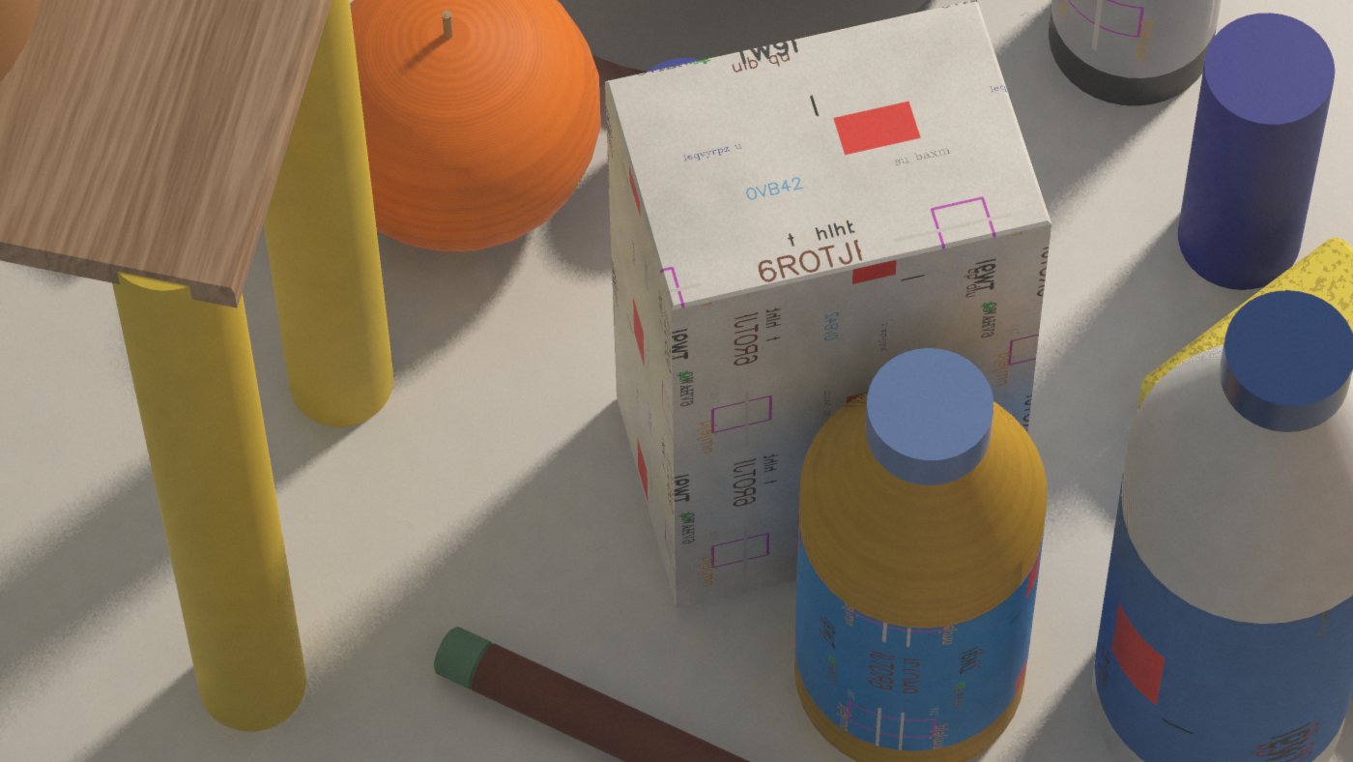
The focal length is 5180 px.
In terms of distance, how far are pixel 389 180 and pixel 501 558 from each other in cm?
10.4

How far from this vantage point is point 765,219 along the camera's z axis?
123.1 cm

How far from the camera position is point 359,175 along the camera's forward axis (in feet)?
4.22

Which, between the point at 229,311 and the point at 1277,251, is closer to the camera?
the point at 229,311

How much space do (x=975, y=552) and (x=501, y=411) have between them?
7.54 inches

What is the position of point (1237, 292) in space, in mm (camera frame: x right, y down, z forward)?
(152, -24, 1408)

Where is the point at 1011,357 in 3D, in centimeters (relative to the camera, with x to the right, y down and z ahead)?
(8.3, -0.6, 128.6)

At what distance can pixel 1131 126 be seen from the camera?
1.43 m

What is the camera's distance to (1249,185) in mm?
1359

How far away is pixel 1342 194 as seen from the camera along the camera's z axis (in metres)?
1.42

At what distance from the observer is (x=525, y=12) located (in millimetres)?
1372

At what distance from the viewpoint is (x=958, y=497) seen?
1237mm

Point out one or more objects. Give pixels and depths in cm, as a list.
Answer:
- box [807,264]: 122.5 cm
- cylinder [1254,150]: 134.3 cm

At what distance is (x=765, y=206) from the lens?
4.043ft

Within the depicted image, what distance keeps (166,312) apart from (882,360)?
8.02 inches

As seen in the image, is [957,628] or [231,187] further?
[957,628]

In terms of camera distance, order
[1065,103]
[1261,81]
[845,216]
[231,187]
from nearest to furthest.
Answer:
[231,187] < [845,216] < [1261,81] < [1065,103]

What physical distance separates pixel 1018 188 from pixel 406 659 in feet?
0.75
